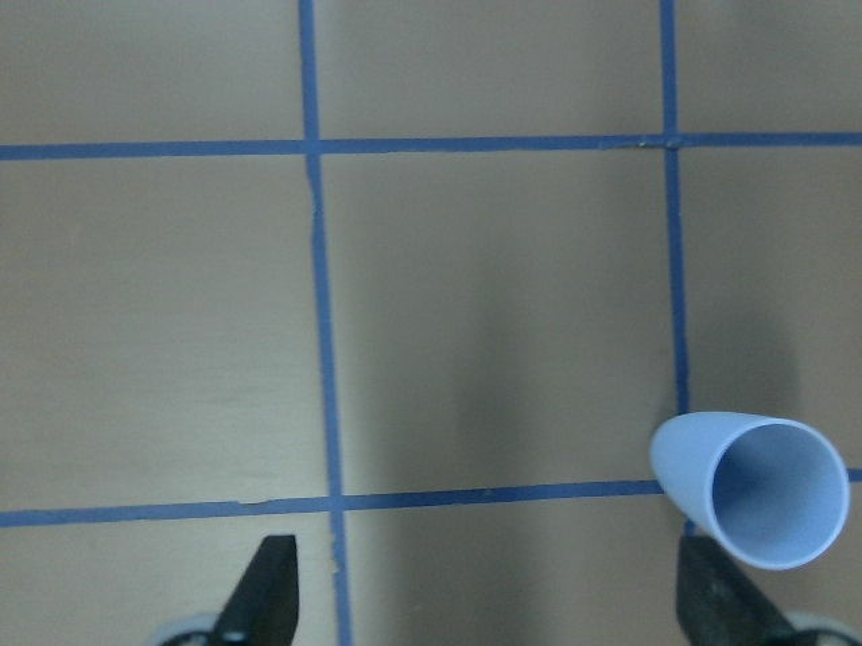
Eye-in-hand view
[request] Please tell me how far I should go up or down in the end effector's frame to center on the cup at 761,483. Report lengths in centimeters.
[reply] down 7.2
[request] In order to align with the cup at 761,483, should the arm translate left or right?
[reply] right
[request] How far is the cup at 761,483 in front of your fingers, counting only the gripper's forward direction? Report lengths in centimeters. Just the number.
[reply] 23.7
